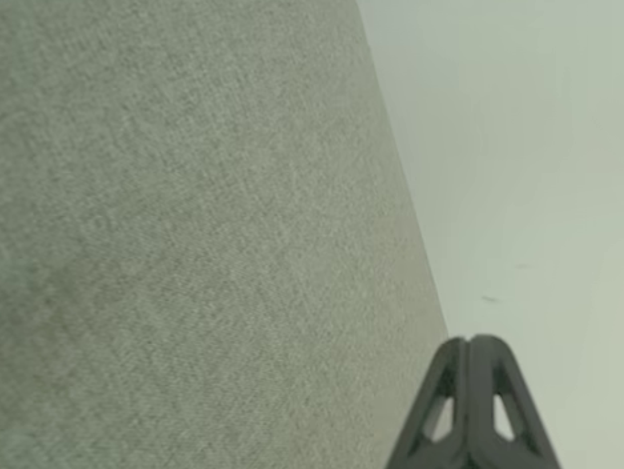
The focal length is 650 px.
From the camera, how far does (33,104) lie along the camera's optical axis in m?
0.15

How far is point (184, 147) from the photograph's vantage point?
0.628 feet

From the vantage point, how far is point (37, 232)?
14.5cm

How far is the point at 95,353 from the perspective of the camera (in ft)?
0.50

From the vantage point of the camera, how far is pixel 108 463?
15.2 cm

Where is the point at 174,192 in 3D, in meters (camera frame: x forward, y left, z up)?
(0.186, 0.035, 0.010)

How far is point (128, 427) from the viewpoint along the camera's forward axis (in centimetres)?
15.9

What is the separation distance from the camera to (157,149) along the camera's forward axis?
0.595ft

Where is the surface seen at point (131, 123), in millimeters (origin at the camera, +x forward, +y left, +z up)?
(174, 42, 26)

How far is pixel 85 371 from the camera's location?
15.1 centimetres

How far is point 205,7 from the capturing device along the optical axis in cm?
21.0
